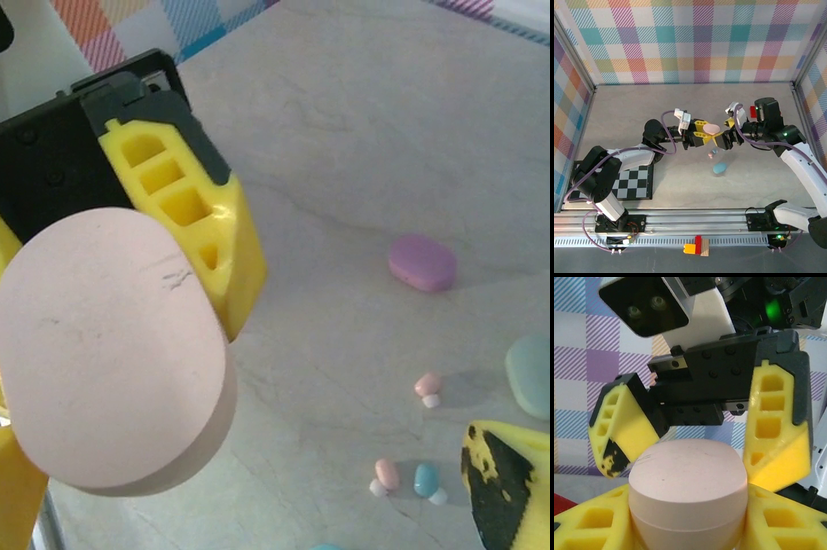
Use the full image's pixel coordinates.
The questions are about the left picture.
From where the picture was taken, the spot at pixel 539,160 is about 18.0 in away.
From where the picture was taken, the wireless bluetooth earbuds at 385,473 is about 13.0 in away.
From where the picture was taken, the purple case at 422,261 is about 15.7 in away.
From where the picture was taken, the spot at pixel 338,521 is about 12.9 in away.
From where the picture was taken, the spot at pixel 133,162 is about 4.7 in away.
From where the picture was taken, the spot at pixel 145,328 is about 3.1 in away.
